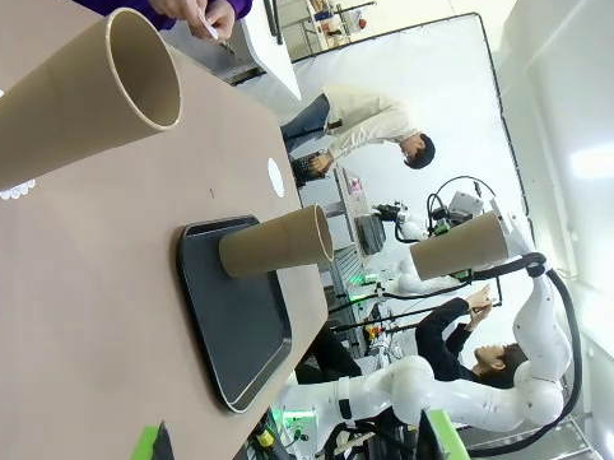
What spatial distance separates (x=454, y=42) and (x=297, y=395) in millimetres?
3140

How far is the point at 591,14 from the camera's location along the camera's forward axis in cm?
255.9

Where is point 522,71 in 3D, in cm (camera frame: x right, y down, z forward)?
(201.6, -151.5, 386.1)

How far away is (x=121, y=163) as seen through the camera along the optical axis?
48.4cm

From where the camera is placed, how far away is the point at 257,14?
58.80 inches

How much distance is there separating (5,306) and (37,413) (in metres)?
0.082

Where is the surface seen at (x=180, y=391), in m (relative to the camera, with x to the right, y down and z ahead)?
(-0.141, 0.178, 0.478)

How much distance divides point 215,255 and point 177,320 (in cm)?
15.7

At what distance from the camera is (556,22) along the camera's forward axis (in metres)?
3.076

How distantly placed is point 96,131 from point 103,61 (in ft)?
0.154

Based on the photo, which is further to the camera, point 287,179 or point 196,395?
point 287,179

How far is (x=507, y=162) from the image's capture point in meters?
3.405

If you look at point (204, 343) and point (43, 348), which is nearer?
point (43, 348)

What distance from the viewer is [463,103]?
10.986 ft

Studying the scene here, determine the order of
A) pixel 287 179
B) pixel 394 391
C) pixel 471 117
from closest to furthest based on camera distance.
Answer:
pixel 394 391 → pixel 287 179 → pixel 471 117

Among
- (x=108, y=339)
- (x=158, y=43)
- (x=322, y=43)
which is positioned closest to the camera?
(x=158, y=43)

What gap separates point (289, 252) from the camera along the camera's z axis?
63.4 cm

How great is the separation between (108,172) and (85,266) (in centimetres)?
11.9

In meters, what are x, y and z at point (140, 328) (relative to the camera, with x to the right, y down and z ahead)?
(-0.170, 0.098, 0.442)

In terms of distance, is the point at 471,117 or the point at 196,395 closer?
the point at 196,395

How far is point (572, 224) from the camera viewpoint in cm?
343.3

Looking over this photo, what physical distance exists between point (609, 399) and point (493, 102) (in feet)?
8.222

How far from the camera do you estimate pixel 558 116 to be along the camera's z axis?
338.9cm
